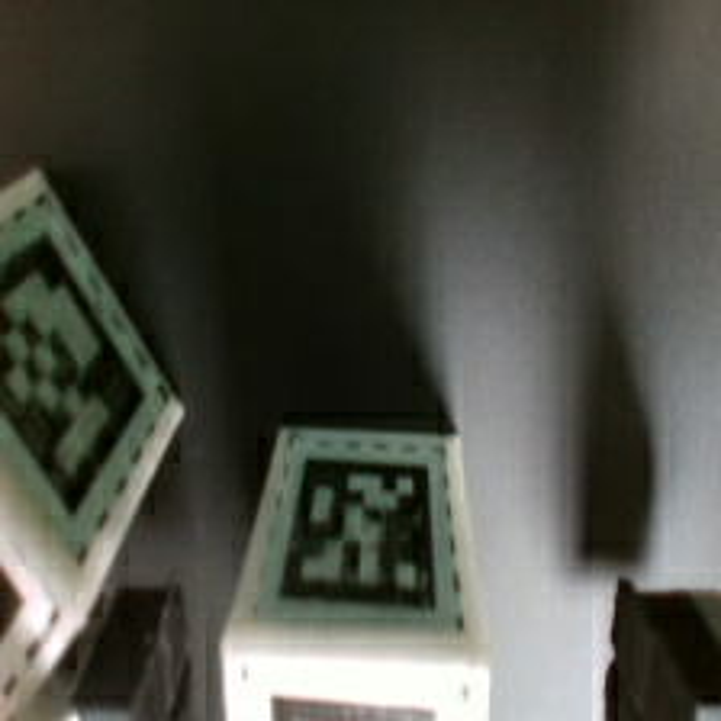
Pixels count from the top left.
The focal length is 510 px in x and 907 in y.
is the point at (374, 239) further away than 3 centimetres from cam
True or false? True
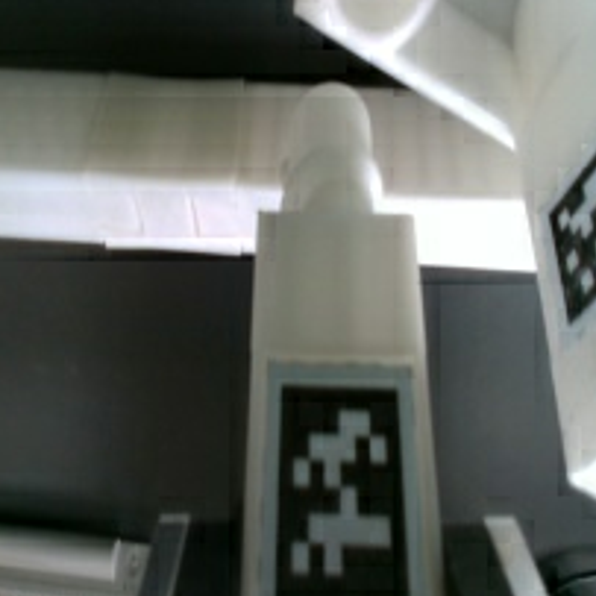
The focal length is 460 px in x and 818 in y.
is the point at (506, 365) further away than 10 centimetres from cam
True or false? True
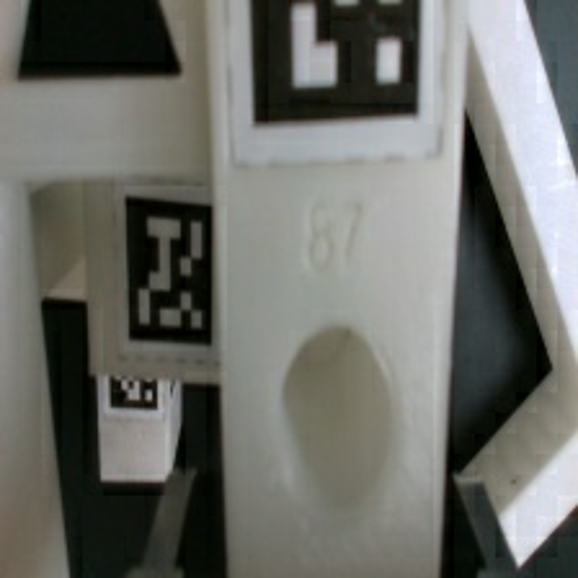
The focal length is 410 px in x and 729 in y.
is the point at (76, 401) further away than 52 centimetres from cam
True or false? False
